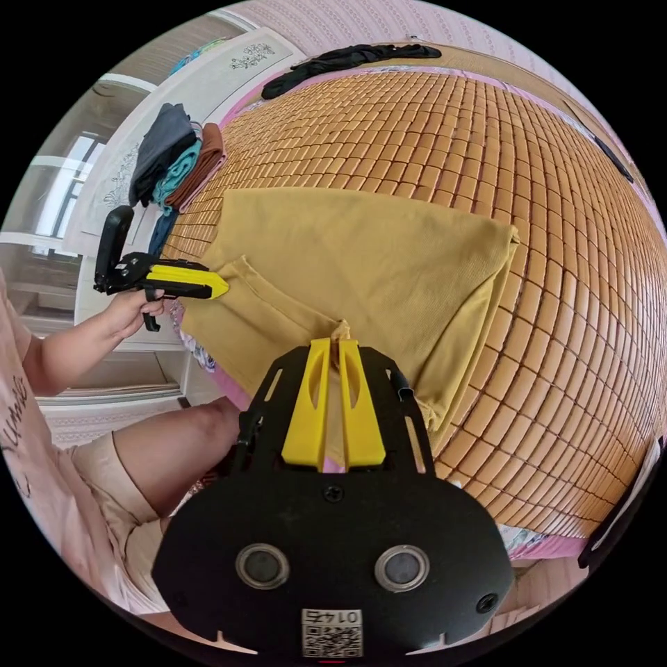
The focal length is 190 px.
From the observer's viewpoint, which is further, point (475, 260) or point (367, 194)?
point (367, 194)

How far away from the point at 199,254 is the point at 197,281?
0.206 meters

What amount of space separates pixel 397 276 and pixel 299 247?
0.432 feet

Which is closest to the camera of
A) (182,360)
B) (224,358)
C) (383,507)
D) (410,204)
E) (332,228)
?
(383,507)

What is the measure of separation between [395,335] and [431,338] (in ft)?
0.115

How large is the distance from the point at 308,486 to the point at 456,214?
24.0 centimetres

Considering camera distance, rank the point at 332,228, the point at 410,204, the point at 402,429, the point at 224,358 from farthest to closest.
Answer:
the point at 224,358
the point at 332,228
the point at 410,204
the point at 402,429

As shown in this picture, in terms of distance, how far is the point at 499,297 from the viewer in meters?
0.142

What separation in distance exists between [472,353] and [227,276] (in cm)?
34.8

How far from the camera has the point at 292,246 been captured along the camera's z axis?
239mm

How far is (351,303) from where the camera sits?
20.5 cm

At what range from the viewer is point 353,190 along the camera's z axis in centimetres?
21.6

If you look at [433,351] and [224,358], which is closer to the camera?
[433,351]

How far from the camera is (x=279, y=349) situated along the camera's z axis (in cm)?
23.9

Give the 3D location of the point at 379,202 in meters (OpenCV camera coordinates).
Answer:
(0.052, -0.162, 0.191)

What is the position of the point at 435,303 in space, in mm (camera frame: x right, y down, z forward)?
(96, -36, 169)

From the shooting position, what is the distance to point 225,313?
0.951 ft

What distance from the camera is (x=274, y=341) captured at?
24.1 centimetres

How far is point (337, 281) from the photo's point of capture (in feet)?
0.696

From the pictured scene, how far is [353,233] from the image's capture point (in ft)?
0.681

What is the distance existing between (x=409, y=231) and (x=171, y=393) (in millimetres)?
1936

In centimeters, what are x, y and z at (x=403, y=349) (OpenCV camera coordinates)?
(6.6, 0.8, 18.1)

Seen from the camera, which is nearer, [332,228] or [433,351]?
[433,351]
